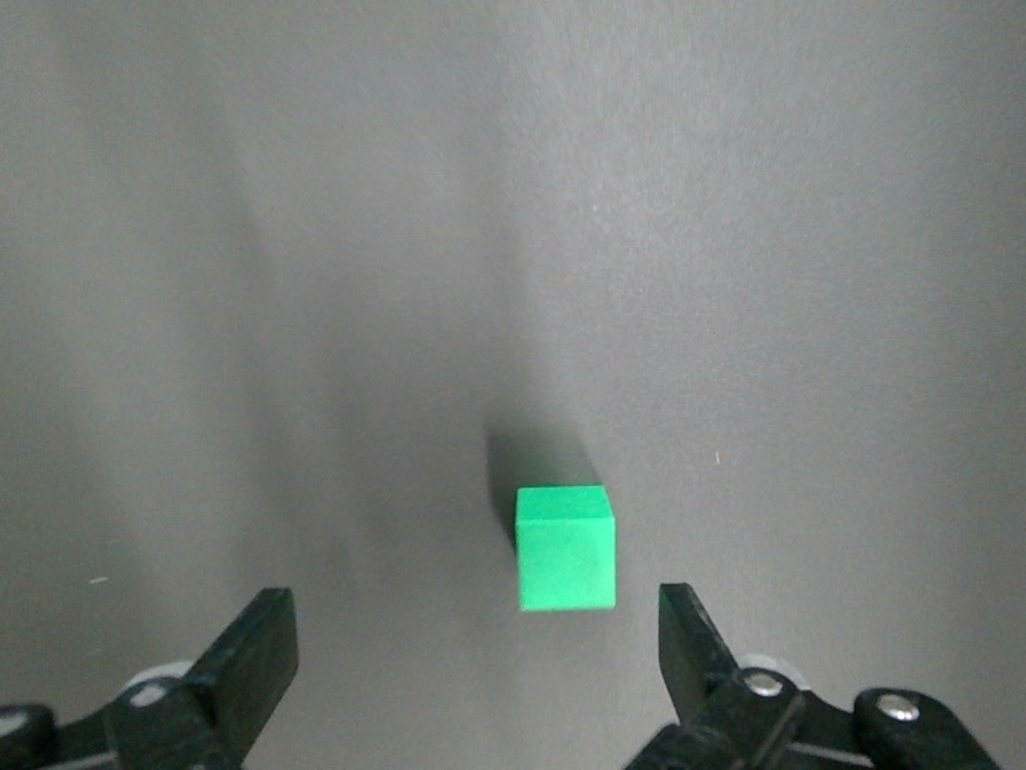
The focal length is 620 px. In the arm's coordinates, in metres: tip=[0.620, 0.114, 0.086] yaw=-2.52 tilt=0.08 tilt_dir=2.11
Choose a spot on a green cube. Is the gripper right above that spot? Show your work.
Green cube: pixel (565, 522)
Going straight down, the gripper lands at: (494, 505)
Offset right in the picture ~ 0.026 m
Offset up in the picture ~ 0.006 m, ignoring height (the point only appears below the landing spot because of the viewpoint)
Picture right, in the arm's axes = (cos(yaw), sin(yaw)) = (cos(-2.52), sin(-2.52)) = (-0.813, -0.582)
Picture up, in the arm's axes = (-sin(yaw), cos(yaw)) = (0.582, -0.813)
Move = offset right * picture right + offset up * picture up = 0.026 * (-0.813, -0.582) + 0.006 * (0.582, -0.813) = (-0.018, -0.020) m
Target = tip + move = (0.620, 0.114) + (-0.018, -0.020) = (0.602, 0.094) m
Length of the move = sqrt((-0.018)**2 + (-0.020)**2) = 0.027 m
Lined up (within 0.02 m)? 0.027 >= 0.02, so no
